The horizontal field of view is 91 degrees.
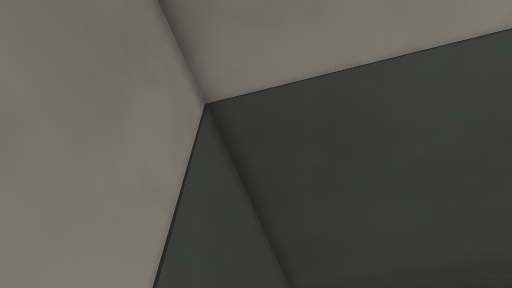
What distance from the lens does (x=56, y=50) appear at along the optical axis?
16.1cm

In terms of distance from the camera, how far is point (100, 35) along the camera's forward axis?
0.205 metres

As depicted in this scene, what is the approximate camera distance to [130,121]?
219mm

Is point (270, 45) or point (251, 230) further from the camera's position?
point (251, 230)

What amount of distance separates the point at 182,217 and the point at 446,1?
42.6 cm

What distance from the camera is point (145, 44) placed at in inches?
10.72

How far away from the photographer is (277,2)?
32.8 cm

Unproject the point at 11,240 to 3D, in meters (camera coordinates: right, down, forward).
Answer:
(-0.113, 0.045, 0.116)

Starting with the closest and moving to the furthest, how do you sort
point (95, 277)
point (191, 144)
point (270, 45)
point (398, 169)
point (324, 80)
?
point (95, 277)
point (191, 144)
point (270, 45)
point (324, 80)
point (398, 169)

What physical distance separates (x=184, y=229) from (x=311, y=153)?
0.993 ft

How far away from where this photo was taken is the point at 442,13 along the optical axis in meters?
0.339

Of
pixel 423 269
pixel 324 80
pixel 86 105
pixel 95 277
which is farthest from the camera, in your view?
pixel 423 269

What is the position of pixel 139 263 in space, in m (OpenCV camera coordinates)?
(-0.090, 0.092, 0.194)

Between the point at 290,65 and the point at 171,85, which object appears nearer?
the point at 171,85

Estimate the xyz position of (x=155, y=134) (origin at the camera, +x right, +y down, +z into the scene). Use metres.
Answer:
(-0.102, -0.010, 0.254)

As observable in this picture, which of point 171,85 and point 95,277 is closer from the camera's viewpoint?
point 95,277

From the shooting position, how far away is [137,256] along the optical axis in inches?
7.62

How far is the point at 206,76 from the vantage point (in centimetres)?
39.3

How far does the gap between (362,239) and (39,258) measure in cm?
73.4

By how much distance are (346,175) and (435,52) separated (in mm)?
270

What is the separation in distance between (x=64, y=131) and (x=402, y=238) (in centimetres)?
80.4

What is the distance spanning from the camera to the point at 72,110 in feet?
0.536

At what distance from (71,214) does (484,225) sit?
2.933 feet
